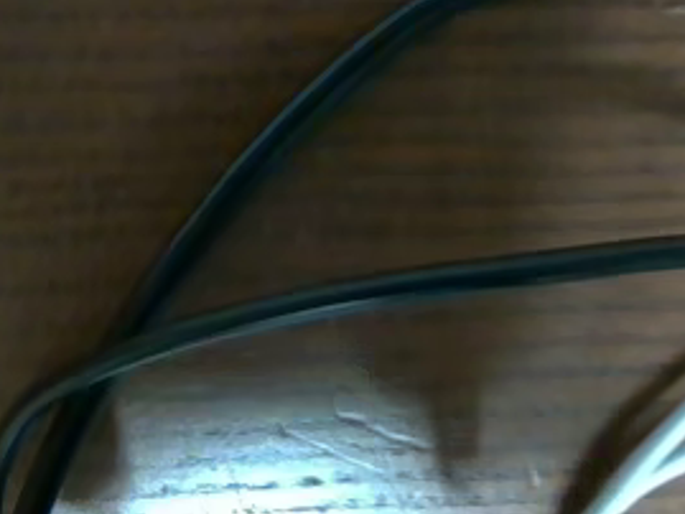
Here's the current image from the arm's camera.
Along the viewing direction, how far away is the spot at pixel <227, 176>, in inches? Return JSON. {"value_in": 3.8}
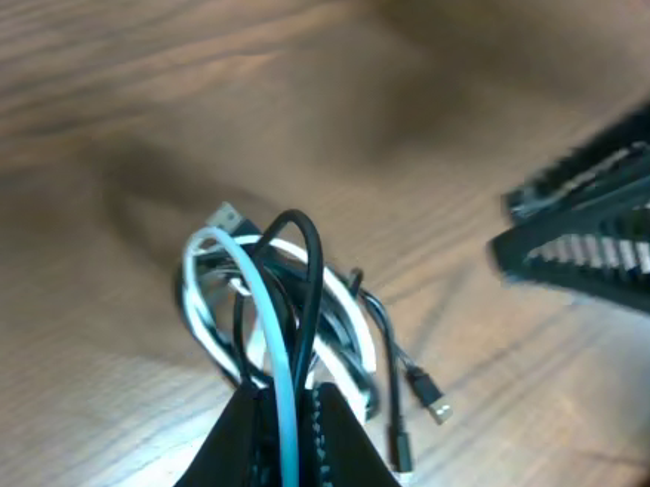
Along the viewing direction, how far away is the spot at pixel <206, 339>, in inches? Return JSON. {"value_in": 10.1}
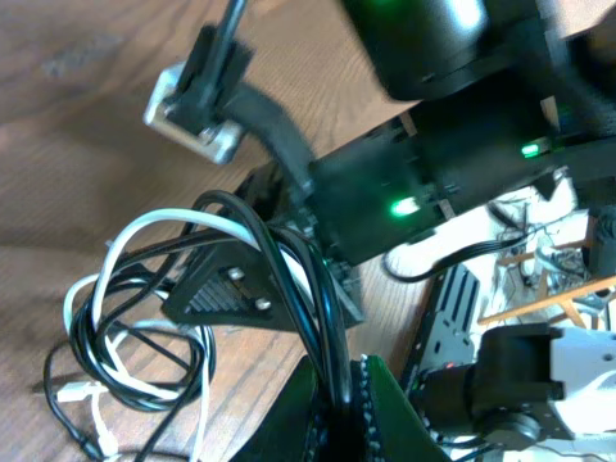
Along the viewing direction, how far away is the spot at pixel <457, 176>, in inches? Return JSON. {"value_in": 6.7}
